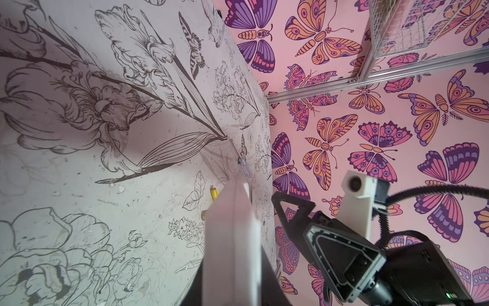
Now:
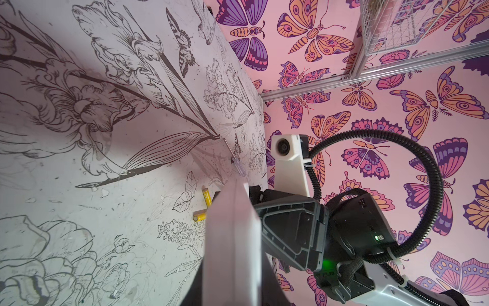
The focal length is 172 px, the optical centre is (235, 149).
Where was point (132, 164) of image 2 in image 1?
[146, 162]
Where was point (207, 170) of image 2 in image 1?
[215, 170]
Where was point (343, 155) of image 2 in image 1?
[349, 158]
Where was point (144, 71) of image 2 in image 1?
[158, 73]
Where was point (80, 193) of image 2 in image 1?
[99, 188]
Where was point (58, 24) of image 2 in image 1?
[82, 28]
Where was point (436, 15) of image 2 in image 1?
[447, 18]
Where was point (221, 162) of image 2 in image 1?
[228, 163]
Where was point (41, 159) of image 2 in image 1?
[65, 155]
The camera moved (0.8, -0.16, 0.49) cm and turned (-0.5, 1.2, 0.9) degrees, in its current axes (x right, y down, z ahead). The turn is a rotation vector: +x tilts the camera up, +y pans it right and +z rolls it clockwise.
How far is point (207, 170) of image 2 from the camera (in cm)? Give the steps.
In image 1: (215, 170)
Lens distortion: small
Without the rotation = (215, 170) rotated by (0.5, -1.2, -0.9) degrees = (212, 169)
Parallax in x = 212 - 207 = 5 px, too small to triangulate
Depth ≈ 33.5 cm
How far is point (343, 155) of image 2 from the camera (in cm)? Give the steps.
In image 1: (349, 158)
Lens distortion: small
Without the rotation = (349, 158) rotated by (0.5, -1.2, -0.9) degrees = (344, 155)
Parallax in x = 344 - 343 = 1 px, too small to triangulate
Depth ≈ 73.5 cm
